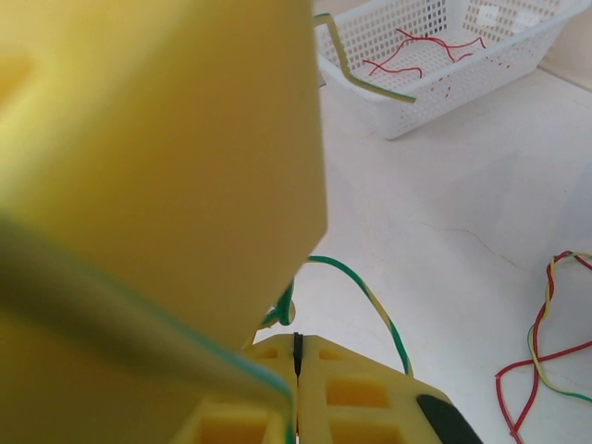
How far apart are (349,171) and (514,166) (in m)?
0.212

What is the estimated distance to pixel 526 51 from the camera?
0.501 metres

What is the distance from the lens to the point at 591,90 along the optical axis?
1.708 feet

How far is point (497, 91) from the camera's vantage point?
0.560 metres

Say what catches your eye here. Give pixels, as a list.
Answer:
- striped cable [347,268]

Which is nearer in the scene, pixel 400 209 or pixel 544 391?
pixel 544 391

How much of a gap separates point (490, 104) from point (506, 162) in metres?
0.127

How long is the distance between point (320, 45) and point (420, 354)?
0.506 m

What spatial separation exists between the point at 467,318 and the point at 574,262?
12.9 centimetres

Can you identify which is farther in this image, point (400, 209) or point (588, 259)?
point (400, 209)

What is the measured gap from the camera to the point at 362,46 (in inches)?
25.29

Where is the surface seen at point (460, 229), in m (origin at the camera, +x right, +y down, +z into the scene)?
(0.194, 0.009, 0.422)

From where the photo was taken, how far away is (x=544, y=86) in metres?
0.544

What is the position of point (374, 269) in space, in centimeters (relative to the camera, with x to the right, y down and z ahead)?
(9.1, 5.4, 41.5)

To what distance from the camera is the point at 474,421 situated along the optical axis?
304 millimetres

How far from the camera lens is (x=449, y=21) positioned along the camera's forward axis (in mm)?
676

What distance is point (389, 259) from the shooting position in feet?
1.375

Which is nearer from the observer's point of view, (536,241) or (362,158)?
(536,241)
